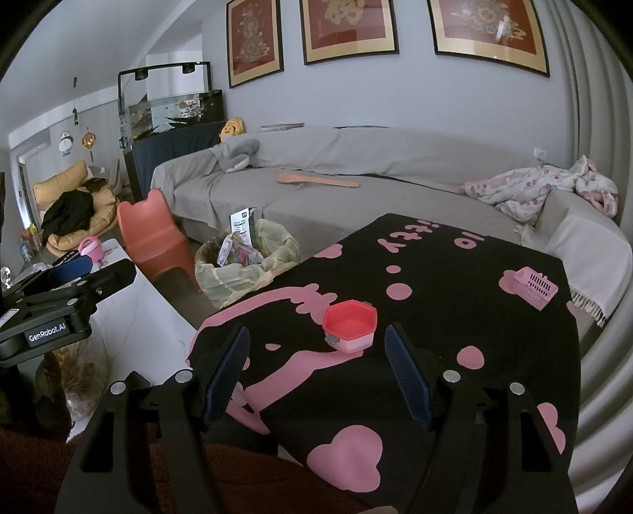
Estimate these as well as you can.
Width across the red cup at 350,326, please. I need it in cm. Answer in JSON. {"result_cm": 6.4}
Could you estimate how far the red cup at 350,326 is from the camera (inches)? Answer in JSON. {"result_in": 11.4}
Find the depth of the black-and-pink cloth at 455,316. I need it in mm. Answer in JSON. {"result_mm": 309}
